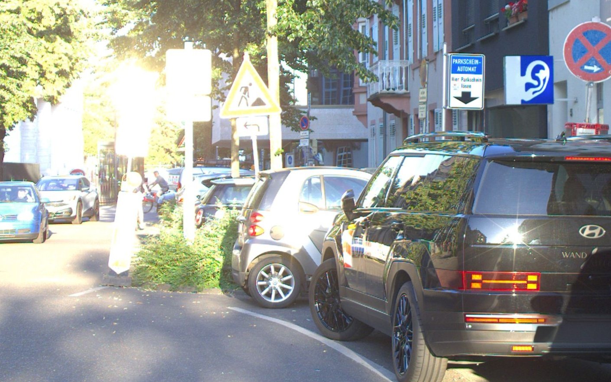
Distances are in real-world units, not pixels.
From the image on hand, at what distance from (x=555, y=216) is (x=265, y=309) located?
23.9ft

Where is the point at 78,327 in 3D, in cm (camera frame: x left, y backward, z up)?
(215, -1411, -129)

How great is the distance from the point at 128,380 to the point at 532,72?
50.4 feet

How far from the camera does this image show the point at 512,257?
936cm

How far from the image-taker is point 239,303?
17141mm

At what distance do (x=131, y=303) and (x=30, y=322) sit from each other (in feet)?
8.10

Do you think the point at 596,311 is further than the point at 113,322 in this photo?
No

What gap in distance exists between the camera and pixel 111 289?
19.2 metres

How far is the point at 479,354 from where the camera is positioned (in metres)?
9.36

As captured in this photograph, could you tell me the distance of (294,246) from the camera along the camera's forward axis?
1627 cm

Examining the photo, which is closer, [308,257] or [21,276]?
[308,257]

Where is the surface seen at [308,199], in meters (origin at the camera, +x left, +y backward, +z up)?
(-0.03, -16.37, -0.09)

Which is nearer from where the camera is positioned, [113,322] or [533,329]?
[533,329]

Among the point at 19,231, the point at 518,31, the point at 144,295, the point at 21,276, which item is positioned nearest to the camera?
the point at 144,295

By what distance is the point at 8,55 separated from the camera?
45956 millimetres

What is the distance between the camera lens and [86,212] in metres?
48.0

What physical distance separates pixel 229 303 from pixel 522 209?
323 inches

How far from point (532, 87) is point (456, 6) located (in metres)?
12.9

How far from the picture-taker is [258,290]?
17.4 meters

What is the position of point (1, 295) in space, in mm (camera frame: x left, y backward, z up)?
(3703, -18110, -1263)

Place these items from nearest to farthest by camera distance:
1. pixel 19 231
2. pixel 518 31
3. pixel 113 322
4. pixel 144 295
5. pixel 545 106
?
pixel 113 322 < pixel 144 295 < pixel 545 106 < pixel 518 31 < pixel 19 231

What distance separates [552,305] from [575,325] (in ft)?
0.60

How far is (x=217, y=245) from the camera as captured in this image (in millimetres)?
19966
